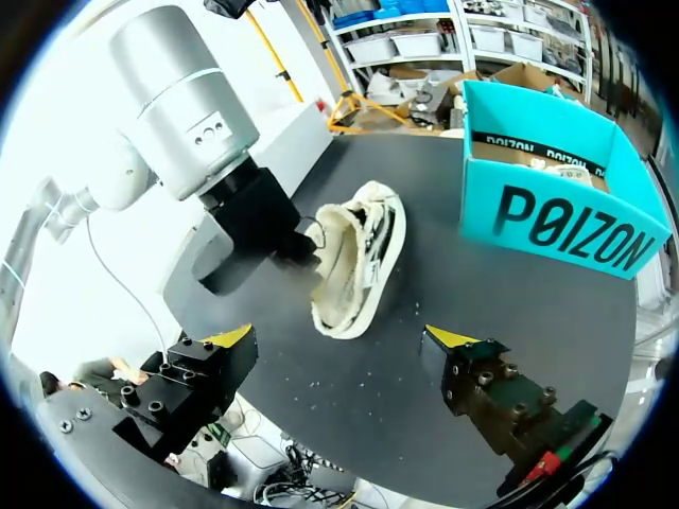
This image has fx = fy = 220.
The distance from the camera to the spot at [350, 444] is 221 millimeters.
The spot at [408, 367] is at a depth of 256 millimeters.
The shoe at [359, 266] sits 266 millimeters from the camera.
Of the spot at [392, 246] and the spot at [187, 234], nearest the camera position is the spot at [392, 246].
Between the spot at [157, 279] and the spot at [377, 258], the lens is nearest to the spot at [377, 258].
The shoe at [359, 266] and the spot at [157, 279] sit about 1292 millimeters from each other.
